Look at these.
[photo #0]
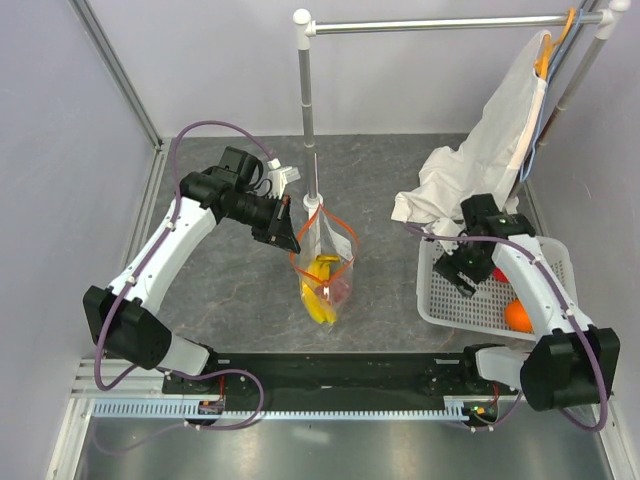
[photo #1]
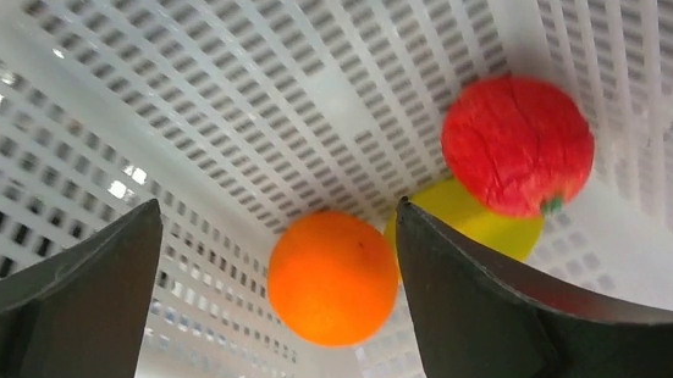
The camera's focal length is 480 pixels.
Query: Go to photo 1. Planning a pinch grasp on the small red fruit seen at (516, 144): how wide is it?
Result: 0.07 meters
